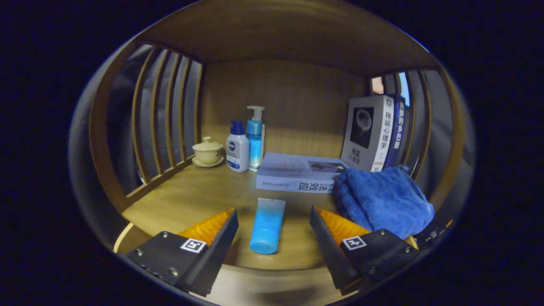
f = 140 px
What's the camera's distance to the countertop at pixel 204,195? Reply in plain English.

About 22.7 centimetres.

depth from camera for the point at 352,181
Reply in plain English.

I'd say 19.4 centimetres.

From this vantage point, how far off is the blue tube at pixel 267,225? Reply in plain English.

Around 14.4 centimetres.

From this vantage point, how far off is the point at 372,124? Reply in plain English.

24.3 centimetres, roughly.

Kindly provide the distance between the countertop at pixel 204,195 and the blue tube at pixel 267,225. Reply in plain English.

Just about 15.0 centimetres.

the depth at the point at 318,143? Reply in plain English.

40.8 centimetres, roughly.

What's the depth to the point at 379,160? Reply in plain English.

23.6 centimetres, roughly.

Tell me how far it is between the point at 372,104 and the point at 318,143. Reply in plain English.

That's roughly 21.4 centimetres.

